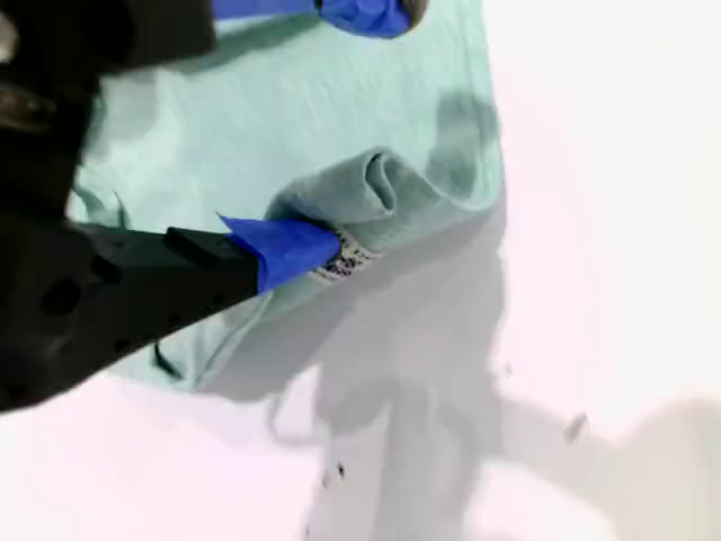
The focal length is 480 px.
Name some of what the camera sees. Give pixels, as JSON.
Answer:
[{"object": "t-shirt", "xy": [282, 112]}]

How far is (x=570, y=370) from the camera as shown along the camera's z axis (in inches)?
4.57

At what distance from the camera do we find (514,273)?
12.1cm

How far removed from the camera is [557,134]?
0.113 metres

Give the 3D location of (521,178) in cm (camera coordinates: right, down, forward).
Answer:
(3.3, -2.2, 11.8)

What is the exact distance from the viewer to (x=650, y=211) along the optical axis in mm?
104

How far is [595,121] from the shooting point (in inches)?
4.26

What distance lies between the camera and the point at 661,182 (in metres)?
0.102

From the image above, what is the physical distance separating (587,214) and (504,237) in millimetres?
20

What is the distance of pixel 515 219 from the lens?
0.120m

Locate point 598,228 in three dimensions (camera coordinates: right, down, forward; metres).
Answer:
(0.048, -0.008, 0.110)

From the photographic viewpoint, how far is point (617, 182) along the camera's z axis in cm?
10.7

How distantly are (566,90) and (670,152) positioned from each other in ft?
0.089

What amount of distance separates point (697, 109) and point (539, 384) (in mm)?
74

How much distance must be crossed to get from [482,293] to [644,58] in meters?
0.067
